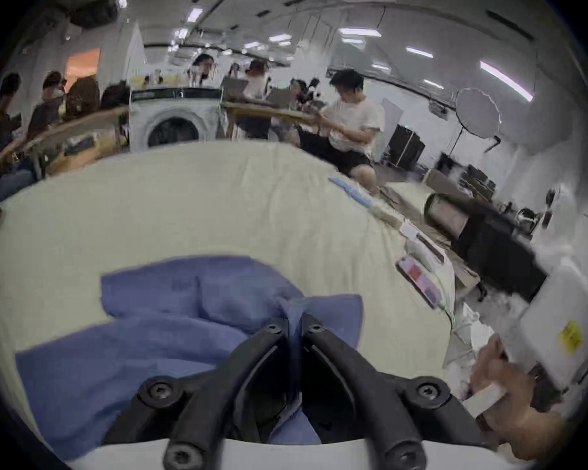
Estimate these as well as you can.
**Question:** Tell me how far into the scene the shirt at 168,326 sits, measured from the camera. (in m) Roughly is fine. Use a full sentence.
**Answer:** Seen from the camera, the shirt at 168,326 lies at a depth of 0.16 metres.

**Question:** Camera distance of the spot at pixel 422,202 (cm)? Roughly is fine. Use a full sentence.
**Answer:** Relative to the camera, the spot at pixel 422,202 sits at a depth of 149 centimetres.

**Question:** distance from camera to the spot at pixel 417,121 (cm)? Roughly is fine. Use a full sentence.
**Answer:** The spot at pixel 417,121 appears at a camera distance of 426 centimetres.

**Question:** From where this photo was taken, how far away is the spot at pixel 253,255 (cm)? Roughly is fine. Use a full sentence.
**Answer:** Relative to the camera, the spot at pixel 253,255 sits at a depth of 31 centimetres.

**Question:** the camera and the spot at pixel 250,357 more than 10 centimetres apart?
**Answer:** No

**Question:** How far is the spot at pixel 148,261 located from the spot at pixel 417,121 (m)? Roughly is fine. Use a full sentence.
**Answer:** Between the spot at pixel 148,261 and the spot at pixel 417,121, the distance is 6.84 metres.

